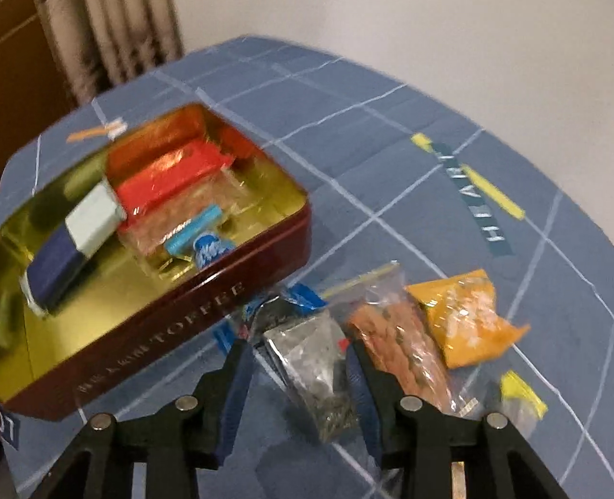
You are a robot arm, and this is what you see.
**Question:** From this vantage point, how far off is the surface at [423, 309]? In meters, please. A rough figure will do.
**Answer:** 0.16 m

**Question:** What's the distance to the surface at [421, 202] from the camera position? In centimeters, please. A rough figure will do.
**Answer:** 23 cm

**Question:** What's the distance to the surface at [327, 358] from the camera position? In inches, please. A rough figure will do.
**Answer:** 5 in

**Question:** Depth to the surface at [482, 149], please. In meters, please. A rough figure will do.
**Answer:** 0.28 m

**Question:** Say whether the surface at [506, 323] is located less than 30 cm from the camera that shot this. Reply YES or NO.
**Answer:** YES

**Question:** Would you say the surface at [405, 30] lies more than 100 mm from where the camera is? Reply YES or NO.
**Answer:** YES

